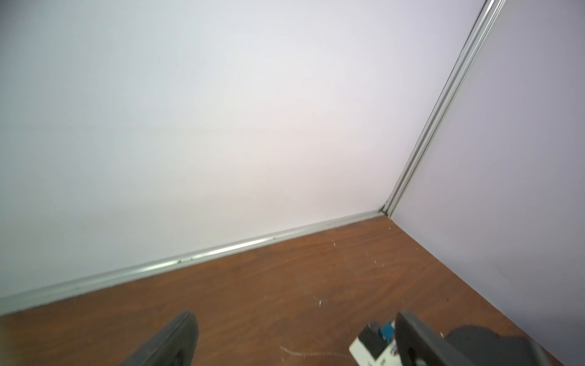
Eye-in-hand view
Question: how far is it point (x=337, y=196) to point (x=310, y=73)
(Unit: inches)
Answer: approx. 13.5 inches

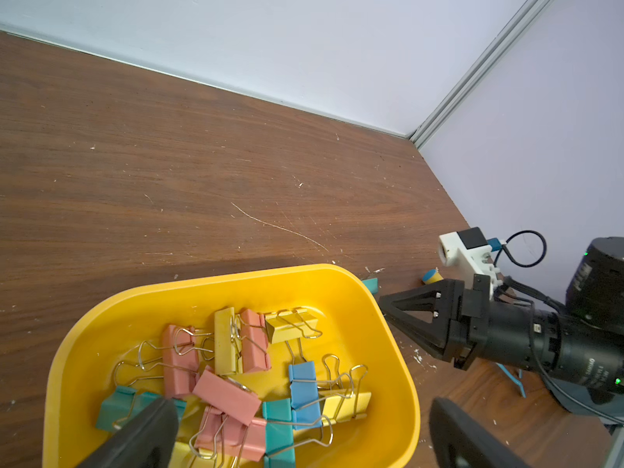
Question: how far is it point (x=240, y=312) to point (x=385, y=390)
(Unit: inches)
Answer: approx. 6.1 inches

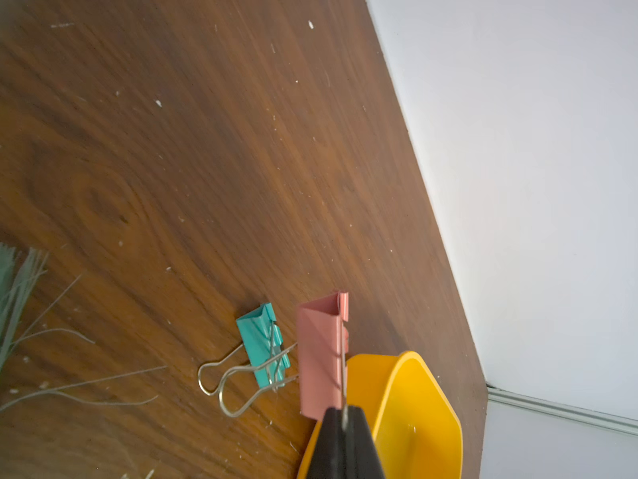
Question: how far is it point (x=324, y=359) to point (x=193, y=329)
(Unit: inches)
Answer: approx. 4.0 inches

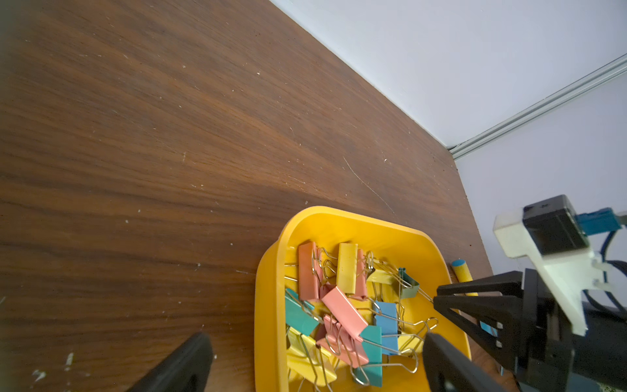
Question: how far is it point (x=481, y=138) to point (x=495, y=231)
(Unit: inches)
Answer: approx. 26.2 inches

